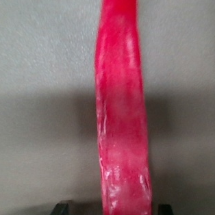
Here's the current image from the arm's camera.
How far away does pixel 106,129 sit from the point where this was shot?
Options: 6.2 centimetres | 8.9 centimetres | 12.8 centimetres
12.8 centimetres
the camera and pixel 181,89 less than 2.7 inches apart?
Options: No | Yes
No
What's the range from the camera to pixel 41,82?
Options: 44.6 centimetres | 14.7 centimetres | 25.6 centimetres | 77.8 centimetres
14.7 centimetres
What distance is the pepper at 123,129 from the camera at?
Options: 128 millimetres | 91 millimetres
128 millimetres
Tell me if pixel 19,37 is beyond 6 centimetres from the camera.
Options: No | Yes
Yes
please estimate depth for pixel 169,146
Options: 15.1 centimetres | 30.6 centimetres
15.1 centimetres
